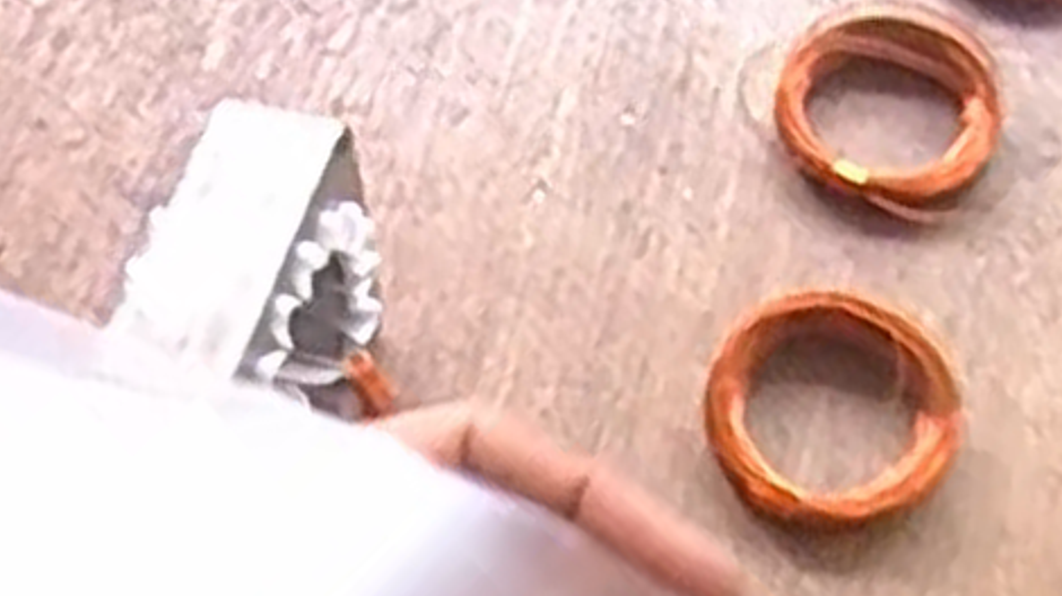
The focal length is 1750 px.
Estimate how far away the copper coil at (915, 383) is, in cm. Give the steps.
Edge pixels: (702, 409), (962, 409)
Real size ≈ 5.4 cm
Size in pixels = 962 - 702 = 260 px
Depth = focal length * real size / size in pixels = 1750 * 5.4 / 260 = 36.3 cm
